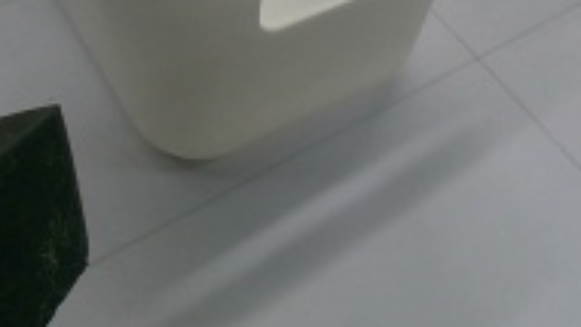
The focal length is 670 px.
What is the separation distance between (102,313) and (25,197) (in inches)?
3.75

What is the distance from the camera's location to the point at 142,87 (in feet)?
0.524

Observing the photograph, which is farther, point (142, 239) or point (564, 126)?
point (564, 126)

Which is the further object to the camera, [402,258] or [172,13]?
[402,258]

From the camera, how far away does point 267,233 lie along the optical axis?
182mm

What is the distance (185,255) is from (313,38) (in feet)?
0.215

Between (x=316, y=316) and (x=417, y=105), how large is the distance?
76mm

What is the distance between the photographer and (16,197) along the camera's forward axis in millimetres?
79

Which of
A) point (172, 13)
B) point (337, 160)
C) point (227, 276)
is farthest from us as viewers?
point (337, 160)

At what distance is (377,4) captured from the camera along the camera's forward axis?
16.3cm

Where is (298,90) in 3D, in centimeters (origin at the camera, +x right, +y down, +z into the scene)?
(0.3, -1.9, 17.7)

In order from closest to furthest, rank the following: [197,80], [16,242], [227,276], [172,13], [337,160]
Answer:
1. [16,242]
2. [172,13]
3. [197,80]
4. [227,276]
5. [337,160]

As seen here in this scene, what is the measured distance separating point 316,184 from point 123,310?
0.200ft

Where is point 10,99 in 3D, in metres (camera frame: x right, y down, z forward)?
(-0.079, -0.018, 0.200)

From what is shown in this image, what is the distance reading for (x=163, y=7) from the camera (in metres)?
0.130

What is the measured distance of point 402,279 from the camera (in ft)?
0.579

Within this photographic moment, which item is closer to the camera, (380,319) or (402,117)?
(380,319)

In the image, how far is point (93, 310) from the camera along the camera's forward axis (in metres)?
0.169

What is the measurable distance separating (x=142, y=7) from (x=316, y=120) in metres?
0.081

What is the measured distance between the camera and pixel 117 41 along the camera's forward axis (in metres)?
0.149

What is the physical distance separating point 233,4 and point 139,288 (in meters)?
0.079

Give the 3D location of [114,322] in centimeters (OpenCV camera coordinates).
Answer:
(-4.3, 3.9, 16.8)

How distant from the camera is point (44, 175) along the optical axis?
0.279 feet
